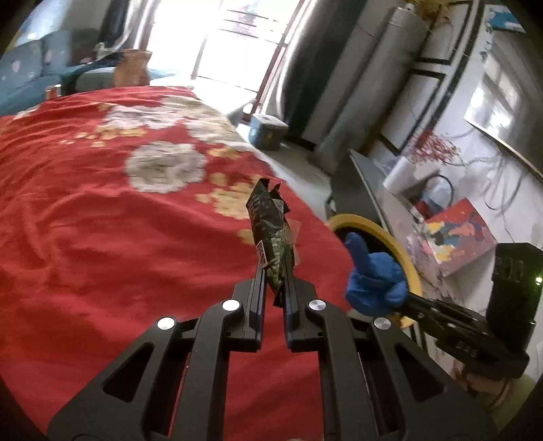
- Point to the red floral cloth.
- x=101, y=237
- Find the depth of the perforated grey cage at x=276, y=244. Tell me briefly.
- This photo doesn't show any perforated grey cage.
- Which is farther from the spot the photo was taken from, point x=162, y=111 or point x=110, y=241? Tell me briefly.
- I'd go with point x=162, y=111.
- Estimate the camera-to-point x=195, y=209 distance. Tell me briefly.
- Point x=195, y=209 sits about 21.0cm away.
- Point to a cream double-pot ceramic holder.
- The camera can't see the cream double-pot ceramic holder from here.
